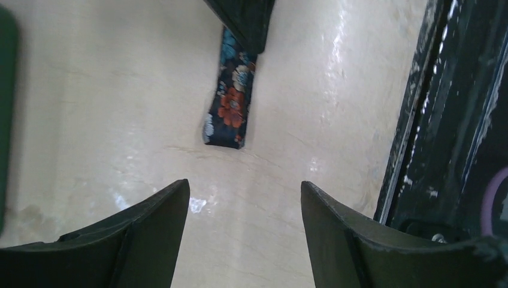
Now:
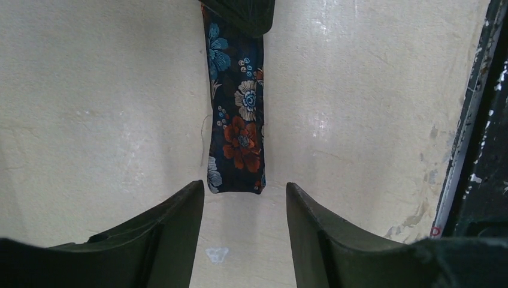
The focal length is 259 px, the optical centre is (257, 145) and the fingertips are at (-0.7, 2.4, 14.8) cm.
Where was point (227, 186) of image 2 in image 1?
[216, 138]
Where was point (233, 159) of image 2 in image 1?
[223, 117]
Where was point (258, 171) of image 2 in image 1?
[239, 127]
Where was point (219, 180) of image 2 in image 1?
[211, 131]
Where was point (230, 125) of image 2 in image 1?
[226, 94]
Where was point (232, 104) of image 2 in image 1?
[230, 79]
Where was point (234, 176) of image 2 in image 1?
[222, 130]
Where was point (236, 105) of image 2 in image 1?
[232, 80]
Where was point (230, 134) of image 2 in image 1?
[225, 100]
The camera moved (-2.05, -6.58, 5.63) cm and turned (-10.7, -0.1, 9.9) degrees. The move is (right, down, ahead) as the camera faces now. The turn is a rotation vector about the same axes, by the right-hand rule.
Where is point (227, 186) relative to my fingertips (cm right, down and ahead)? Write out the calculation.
Same point in image 1: (216, 138)
Lens distortion: small
Without the rotation = (216, 138) rotated by (10.7, 0.1, -9.9) degrees = (211, 96)
Parallax in y = 96 - 186 = -90 px
Pixels from centre = 96 - 145 = -49 px
Depth = (focal length * move down - pixels from centre * move ahead) / parallax = (259 * (-6.58) - (-49) * 5.63) / (-90) = (-1704.22 - (-275.87)) / (-90) = -1428.35 / (-90) = 15.9 cm
Right of the camera = (x - centre x) * depth / focal length = (227 - 257) * 15.9 / 259 = -1.8 cm
Down from the camera = (y - centre y) * depth / focal length = (186 - 145) * 15.9 / 259 = 2.5 cm
From the fingertips = (right, down, depth) - fingertips = (-1.8, 2.5, 15.9) - (-0.7, 2.4, 14.8) = (-1.1, 0.1, 1.1) cm
Between the fingers? maybe
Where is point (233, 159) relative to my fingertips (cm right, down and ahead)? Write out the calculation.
Same point in image 1: (223, 117)
Lens distortion: small
Without the rotation = (223, 117) rotated by (10.7, 0.1, -9.9) degrees = (213, 73)
Parallax in y = 73 - 159 = -86 px
Pixels from centre = 73 - 145 = -72 px
Depth = (focal length * move down - pixels from centre * move ahead) / parallax = (259 * (-6.58) - (-72) * 5.63) / (-86) = (-1704.22 - (-405.36)) / (-86) = -1298.86 / (-86) = 15.1 cm
Right of the camera = (x - centre x) * depth / focal length = (233 - 257) * 15.1 / 259 = -1.4 cm
Down from the camera = (y - centre y) * depth / focal length = (159 - 145) * 15.1 / 259 = 0.8 cm
From the fingertips = (right, down, depth) - fingertips = (-1.4, 0.8, 15.1) - (-0.7, 2.4, 14.8) = (-0.7, -1.6, 0.3) cm
Between the fingers? maybe
